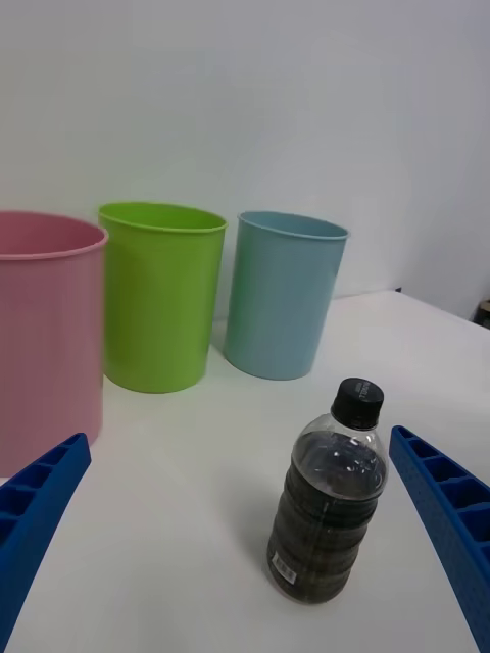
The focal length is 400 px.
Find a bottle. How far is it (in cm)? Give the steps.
Pixel: (328, 496)
Edge pixels: (285, 478), (376, 502)
Apparent span = √((376 - 285)² + (502 - 478)²) = 94 px
Physical span ≈ 6.5 cm
Depth = focal length · physical span / apparent span = 400 · 6.5 / 94 = 27.7 cm
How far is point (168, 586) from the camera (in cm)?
31.0
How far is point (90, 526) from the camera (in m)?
0.348
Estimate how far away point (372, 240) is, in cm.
92.3
